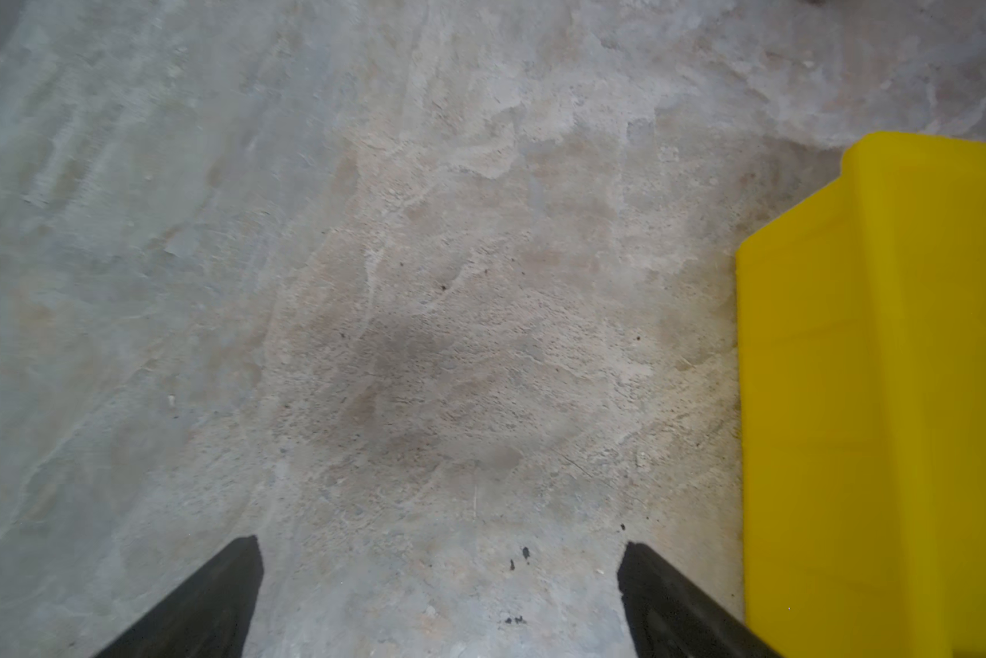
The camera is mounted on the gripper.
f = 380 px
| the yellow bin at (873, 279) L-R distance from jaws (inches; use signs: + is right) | 6.3 |
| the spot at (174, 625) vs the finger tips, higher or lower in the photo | lower |
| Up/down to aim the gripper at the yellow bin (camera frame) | up |
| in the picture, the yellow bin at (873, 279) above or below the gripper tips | above |
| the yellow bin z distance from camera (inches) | 5.7 |
